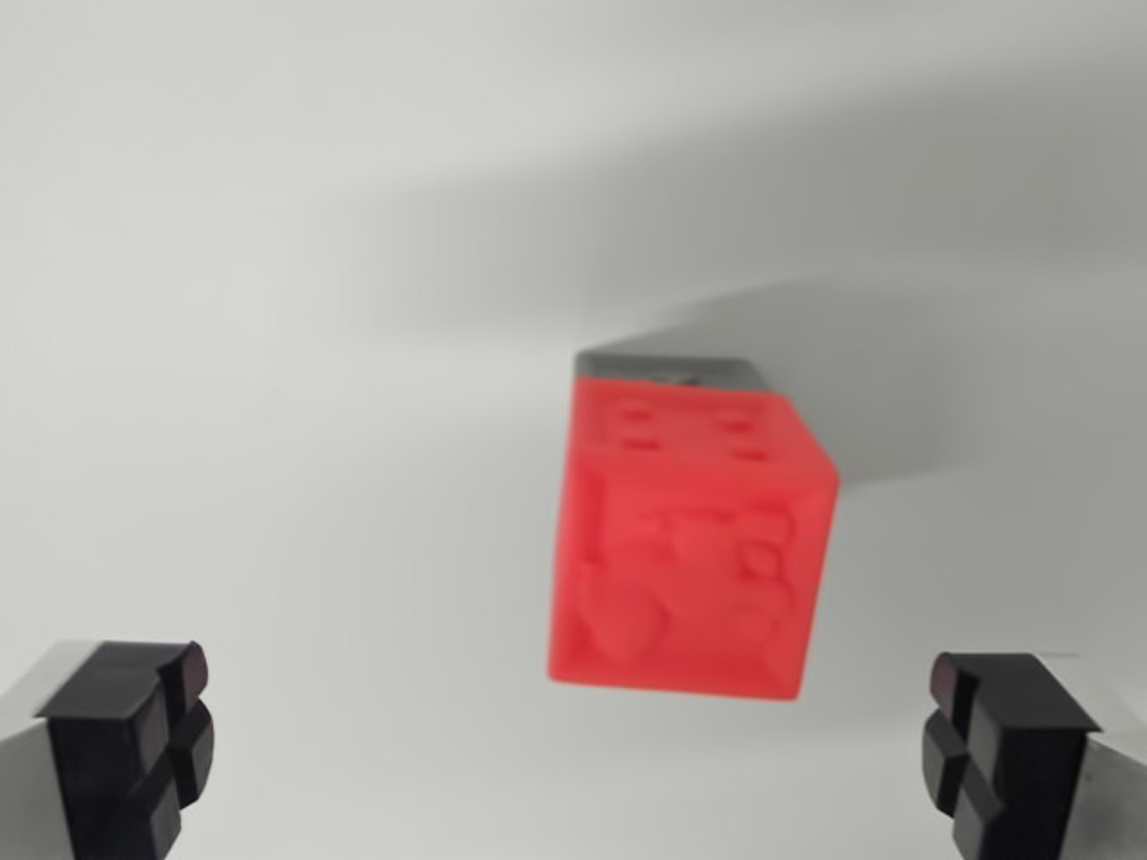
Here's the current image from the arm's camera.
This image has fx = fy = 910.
Estimate the red cube seen at (699, 497)'s real width, not how big it looks in the image.
a: 13cm
b: 5cm
c: 8cm
d: 3cm
b
What's the camera depth reading for the red cube seen at (699, 497)?
a: 8cm
b: 12cm
c: 18cm
d: 27cm
c
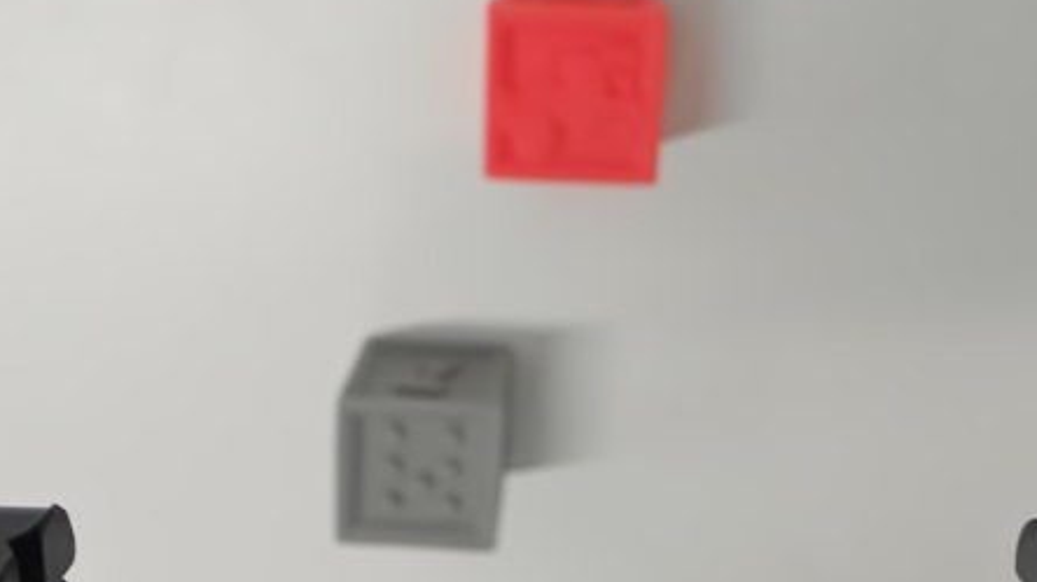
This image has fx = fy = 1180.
Estimate the grey cube seen at (423, 410)'s real width, not how big it looks in the image.
a: 6cm
b: 10cm
c: 3cm
d: 19cm
a
What's the camera depth reading for the bright red cube seen at (575, 52)?
a: 19cm
b: 36cm
c: 126cm
d: 67cm
b
